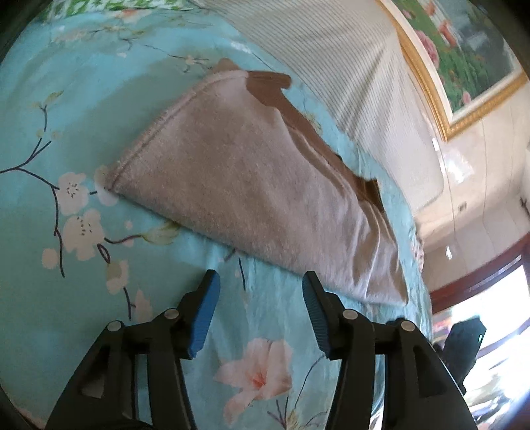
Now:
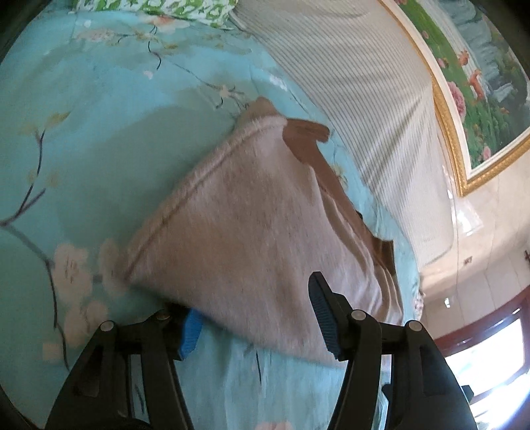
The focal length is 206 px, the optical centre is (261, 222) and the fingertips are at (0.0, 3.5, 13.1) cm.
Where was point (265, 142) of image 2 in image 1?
[227, 89]
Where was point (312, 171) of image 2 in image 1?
[277, 111]
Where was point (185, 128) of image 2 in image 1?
[158, 88]
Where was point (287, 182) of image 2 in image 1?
[250, 115]
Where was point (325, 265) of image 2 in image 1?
[295, 179]
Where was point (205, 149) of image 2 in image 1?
[175, 99]
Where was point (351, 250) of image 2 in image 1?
[326, 175]
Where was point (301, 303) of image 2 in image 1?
[274, 209]
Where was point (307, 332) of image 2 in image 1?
[284, 237]
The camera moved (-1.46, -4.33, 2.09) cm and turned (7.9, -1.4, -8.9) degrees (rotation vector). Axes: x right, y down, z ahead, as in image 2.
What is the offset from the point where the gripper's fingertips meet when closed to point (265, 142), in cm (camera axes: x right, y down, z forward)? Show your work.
Same point in image 1: (227, 89)
Lens distortion: too large to triangulate
Depth ≈ 17.6 cm
Right of the camera ≈ 0.4 cm
Down from the camera ≈ -7.2 cm
Offset = (right, down, depth) − fingertips = (0.4, -7.2, 17.6) − (0.0, 3.5, 13.1) = (0.4, -10.7, 4.5) cm
Would the fingertips close on that exact spot? no
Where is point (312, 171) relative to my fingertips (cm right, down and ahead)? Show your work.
Same point in image 1: (277, 111)
Lens distortion: too large to triangulate
Depth ≈ 23.4 cm
Right of the camera ≈ 6.0 cm
Down from the camera ≈ -6.0 cm
Offset = (right, down, depth) − fingertips = (6.0, -6.0, 23.4) − (0.0, 3.5, 13.1) = (6.0, -9.5, 10.3) cm
Would the fingertips close on that exact spot? no
